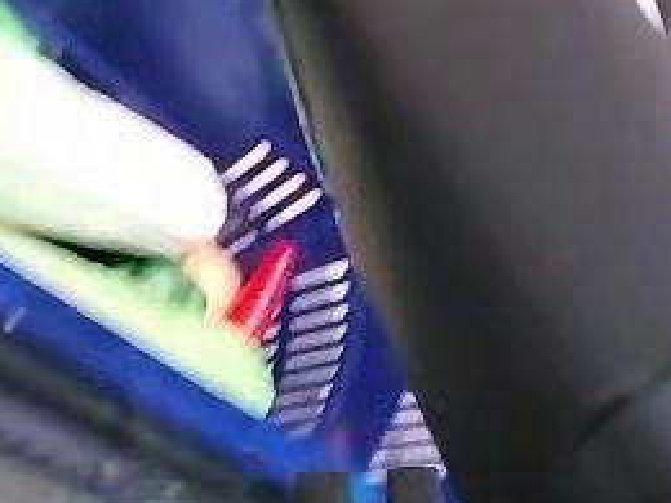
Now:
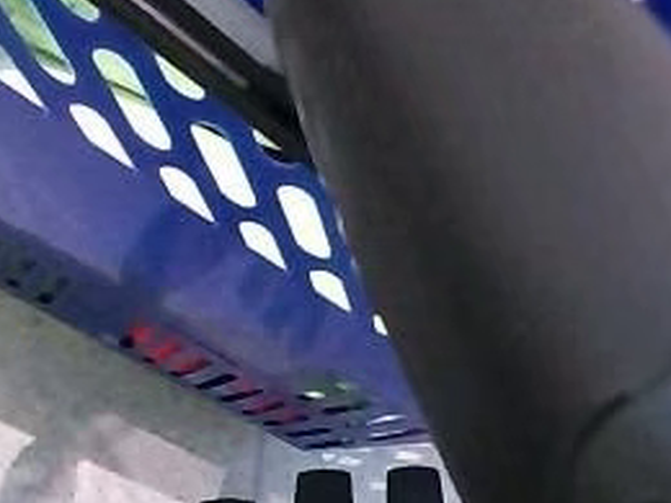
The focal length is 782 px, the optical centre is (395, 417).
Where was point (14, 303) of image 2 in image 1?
out of view
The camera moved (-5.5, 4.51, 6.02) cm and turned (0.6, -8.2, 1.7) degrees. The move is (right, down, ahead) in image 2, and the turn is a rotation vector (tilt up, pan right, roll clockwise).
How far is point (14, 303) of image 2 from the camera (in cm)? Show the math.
In image 1: out of view, so can't triangulate
Depth ≈ 42.3 cm
